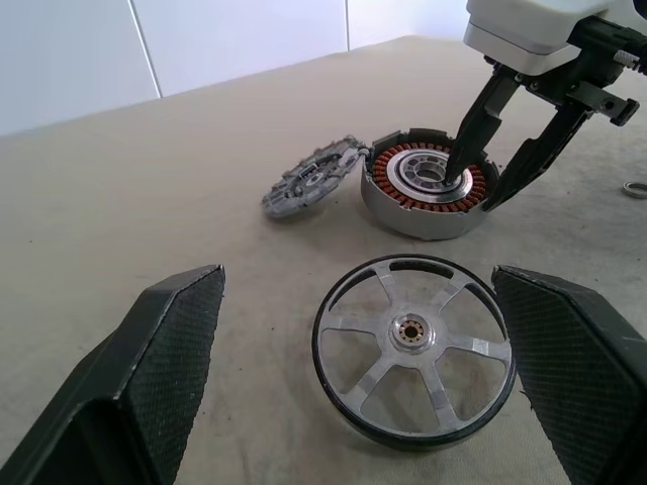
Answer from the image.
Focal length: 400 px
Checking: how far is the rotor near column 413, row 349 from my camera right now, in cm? Approximately 17.4 cm.
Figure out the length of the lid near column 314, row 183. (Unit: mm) Approximately 86 mm.
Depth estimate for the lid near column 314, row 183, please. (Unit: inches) Approximately 11.0 in.
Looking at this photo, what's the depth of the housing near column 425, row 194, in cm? Approximately 26.6 cm.
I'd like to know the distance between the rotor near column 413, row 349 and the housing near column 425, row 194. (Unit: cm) Approximately 12.5 cm.
